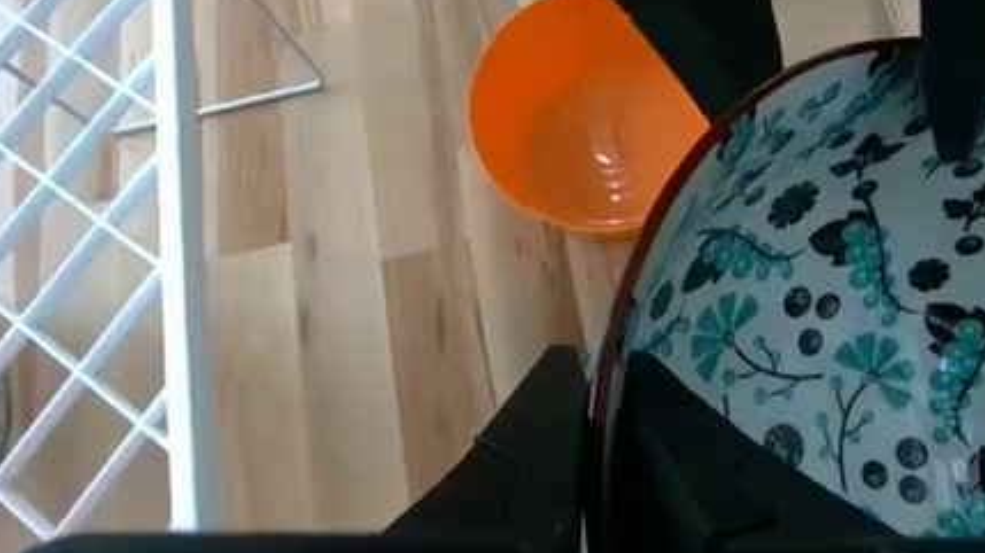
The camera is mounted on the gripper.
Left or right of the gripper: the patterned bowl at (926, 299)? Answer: Right.
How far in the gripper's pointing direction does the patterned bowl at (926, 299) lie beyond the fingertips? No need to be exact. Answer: Around 0.04 metres.
